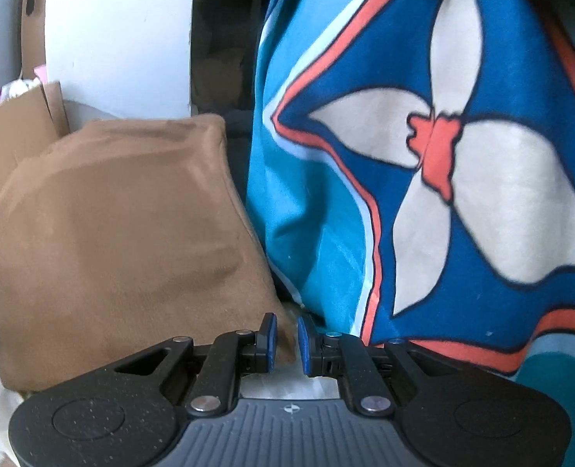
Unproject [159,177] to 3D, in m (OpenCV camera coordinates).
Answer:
(-0.125, -0.056, 0.261)

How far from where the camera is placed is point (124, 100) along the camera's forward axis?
368 mm

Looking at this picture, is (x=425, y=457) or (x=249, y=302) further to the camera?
(x=249, y=302)

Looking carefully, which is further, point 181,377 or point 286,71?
point 286,71

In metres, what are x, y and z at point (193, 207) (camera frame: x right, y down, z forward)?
(-0.082, -0.024, 0.242)

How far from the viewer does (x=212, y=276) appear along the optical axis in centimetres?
19.6

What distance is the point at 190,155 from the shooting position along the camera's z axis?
0.980 ft

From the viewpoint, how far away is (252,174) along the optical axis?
253mm

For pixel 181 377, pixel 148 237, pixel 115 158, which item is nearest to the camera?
pixel 181 377

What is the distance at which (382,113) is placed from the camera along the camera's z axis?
10.8 cm

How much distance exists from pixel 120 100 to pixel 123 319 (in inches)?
14.55

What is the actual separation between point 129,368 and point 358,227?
0.414 feet

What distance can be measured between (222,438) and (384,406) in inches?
1.39

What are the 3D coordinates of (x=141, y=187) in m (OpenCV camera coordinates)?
(-0.137, -0.044, 0.244)

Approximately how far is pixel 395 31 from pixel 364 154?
0.194 feet

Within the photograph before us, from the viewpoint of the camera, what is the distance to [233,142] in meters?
0.398

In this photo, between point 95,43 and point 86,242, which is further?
point 95,43

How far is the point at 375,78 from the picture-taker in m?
0.101

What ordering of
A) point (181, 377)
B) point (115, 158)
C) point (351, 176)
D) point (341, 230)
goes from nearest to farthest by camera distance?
1. point (181, 377)
2. point (351, 176)
3. point (341, 230)
4. point (115, 158)

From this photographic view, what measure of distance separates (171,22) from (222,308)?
413 millimetres

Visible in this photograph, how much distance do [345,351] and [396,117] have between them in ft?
0.295

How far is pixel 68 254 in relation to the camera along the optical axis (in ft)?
0.587

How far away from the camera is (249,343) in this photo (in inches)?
3.90
